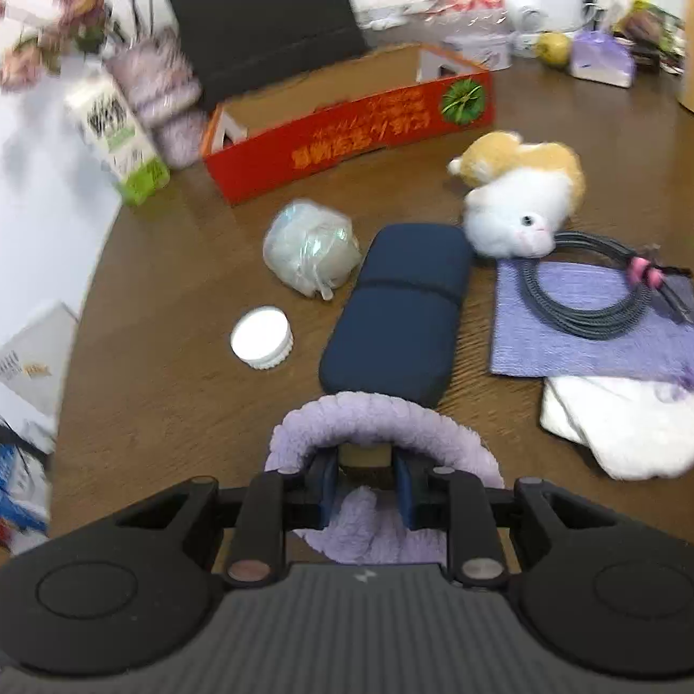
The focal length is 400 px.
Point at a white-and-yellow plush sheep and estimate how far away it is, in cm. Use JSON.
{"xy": [520, 200], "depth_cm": 23.0}
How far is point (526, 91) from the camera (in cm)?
45.5
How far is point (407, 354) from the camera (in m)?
0.21
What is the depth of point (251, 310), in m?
0.30
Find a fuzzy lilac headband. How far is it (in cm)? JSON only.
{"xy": [384, 421], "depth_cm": 13.1}
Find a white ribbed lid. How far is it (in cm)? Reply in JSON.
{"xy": [261, 339], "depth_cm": 25.8}
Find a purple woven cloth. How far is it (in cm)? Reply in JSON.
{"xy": [544, 346], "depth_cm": 21.3}
